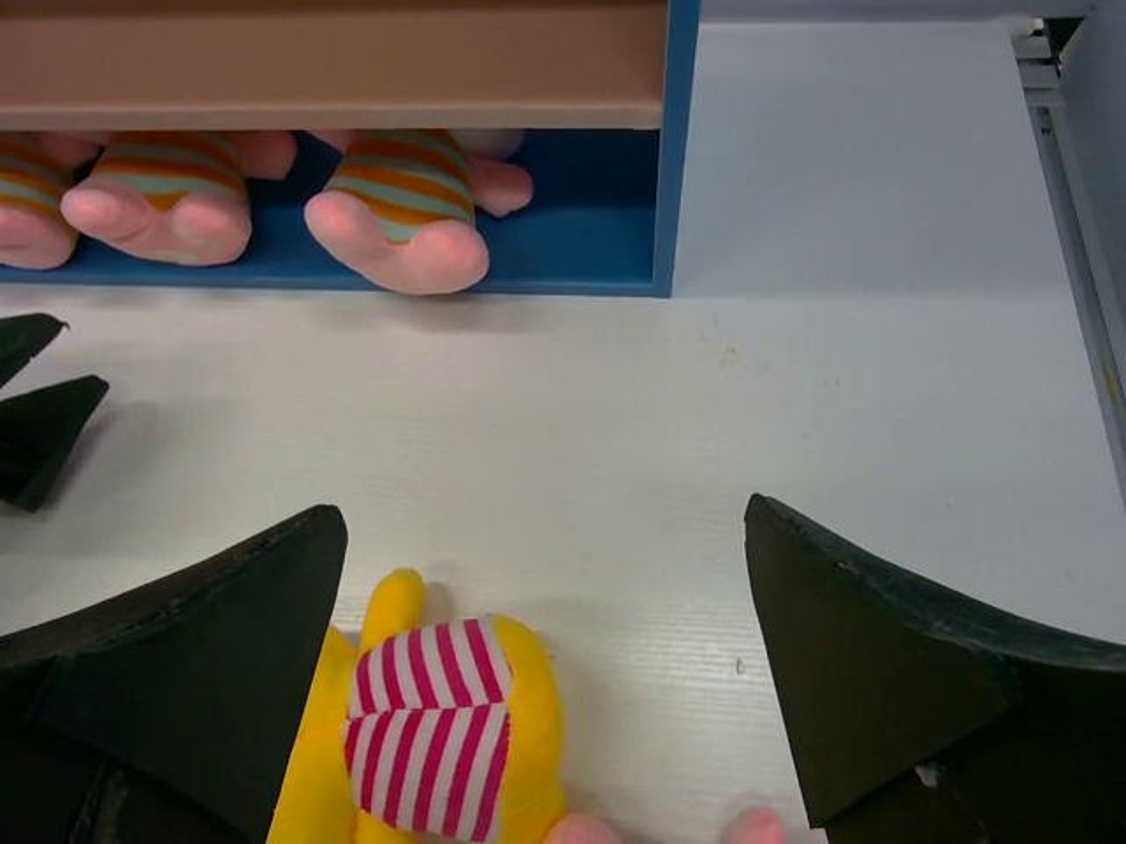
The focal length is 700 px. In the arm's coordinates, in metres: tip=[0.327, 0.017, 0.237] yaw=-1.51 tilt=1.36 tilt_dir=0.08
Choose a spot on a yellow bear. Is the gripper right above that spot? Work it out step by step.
Yellow bear: pixel (449, 721)
Going straight down, the gripper lands at: (592, 669)
Error right in the picture ≈ -0.050 m
Error up in the picture ≈ -0.030 m
Picture right, in the arm's axes = (cos(yaw), sin(yaw)) = (cos(-1.51), sin(-1.51)) = (0.061, -0.998)
Picture up, in the arm's axes = (-sin(yaw), cos(yaw)) = (0.998, 0.061)
Move = error right × picture right + error up × picture up = -0.050 × (0.061, -0.998) + (-0.030) × (0.998, 0.061) = (-0.033, 0.048) m
Target = tip + move = (0.327, 0.017) + (-0.033, 0.048) = (0.294, 0.065) m
Length of the move = √((-0.033)² + 0.048²) = 0.058 m
Lined up (within 0.02 m)? 0.058 ≥ 0.02, so no
